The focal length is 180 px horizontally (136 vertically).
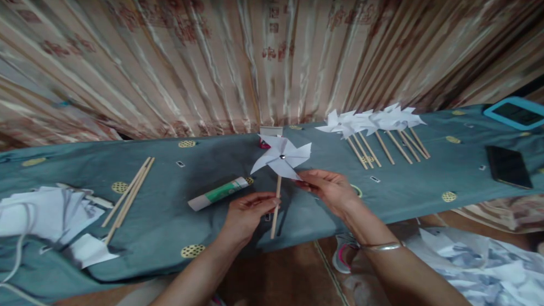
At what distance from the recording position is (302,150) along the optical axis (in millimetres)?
317

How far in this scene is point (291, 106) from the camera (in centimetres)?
79.4

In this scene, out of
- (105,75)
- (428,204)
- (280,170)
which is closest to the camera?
(280,170)

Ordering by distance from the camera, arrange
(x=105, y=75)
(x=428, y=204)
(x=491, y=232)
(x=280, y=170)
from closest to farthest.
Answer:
(x=280, y=170) < (x=428, y=204) < (x=105, y=75) < (x=491, y=232)

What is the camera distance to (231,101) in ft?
2.419

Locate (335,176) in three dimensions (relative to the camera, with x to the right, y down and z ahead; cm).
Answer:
(10.8, 5.4, 28.8)

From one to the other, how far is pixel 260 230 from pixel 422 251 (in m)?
0.404

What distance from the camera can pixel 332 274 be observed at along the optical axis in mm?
567

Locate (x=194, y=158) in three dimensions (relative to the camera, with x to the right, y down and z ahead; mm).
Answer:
(-181, 19, 419)

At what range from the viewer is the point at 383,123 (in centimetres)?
49.3

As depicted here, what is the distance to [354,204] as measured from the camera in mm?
242

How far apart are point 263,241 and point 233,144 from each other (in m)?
0.290

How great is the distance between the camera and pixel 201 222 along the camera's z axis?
310 mm

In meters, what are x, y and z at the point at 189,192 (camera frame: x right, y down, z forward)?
(-0.170, 0.110, 0.354)

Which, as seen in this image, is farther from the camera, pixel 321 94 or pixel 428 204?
pixel 321 94

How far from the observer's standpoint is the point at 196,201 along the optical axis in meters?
0.314

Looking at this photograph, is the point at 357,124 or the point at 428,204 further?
the point at 357,124

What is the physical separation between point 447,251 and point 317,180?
43.9 cm

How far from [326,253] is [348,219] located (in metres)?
0.550

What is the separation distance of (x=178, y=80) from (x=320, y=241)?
0.962m

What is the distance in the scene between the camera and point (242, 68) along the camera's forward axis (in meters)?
0.631

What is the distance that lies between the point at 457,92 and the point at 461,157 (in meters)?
0.791

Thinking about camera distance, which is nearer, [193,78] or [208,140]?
[208,140]
